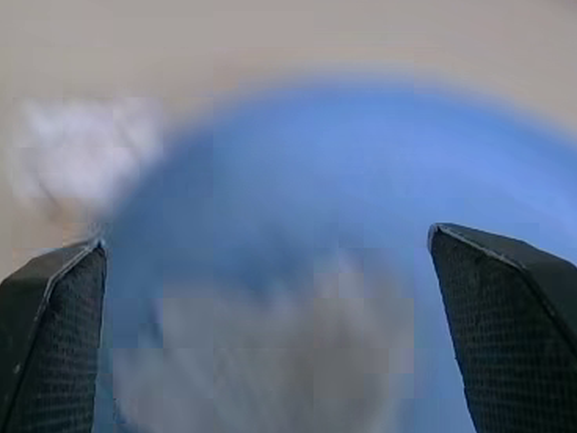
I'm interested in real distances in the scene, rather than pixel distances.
### How far is it from pixel (237,333) over to pixel (207,410)?
Approximately 21 mm.

### Is pixel (345,178) at a shallower depth than pixel (237,333)? Answer yes or no.
No.

### Which is farther from the spot the photo was taken from, pixel (568,320) or pixel (347,429)?
Pixel (347,429).

### depth from camera for pixel (207,410)
Approximately 133 mm.

### Pixel (347,429) to pixel (345,178), how far?
Approximately 80 mm.

### How far does pixel (540,400) lie from the point of view of this shot?
Approximately 74 mm.

